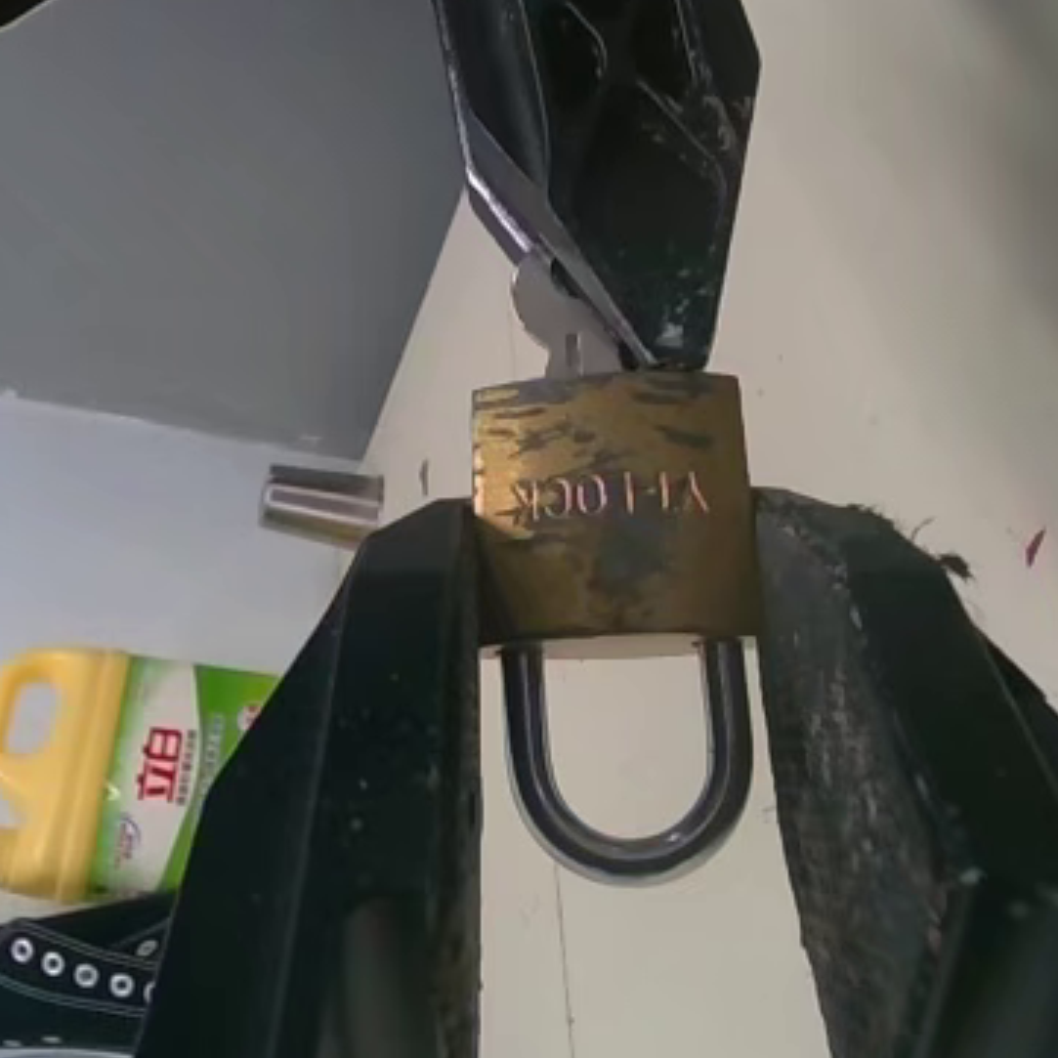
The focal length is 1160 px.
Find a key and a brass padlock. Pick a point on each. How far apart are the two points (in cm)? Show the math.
Key: at (564, 329), depth ≈ 11.3 cm
Brass padlock: at (608, 496), depth ≈ 9.6 cm
Difference across the image ≈ 1.6 cm
Depth difference = 11.3 - 9.6 = 1.7 cm
Total distance = sqrt(difference across the image^2 + depth difference^2) = sqrt(1.6^2 + 1.7^2) = 2.3 cm
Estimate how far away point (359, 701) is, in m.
0.070
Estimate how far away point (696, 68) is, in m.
0.106
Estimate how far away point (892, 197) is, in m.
0.246
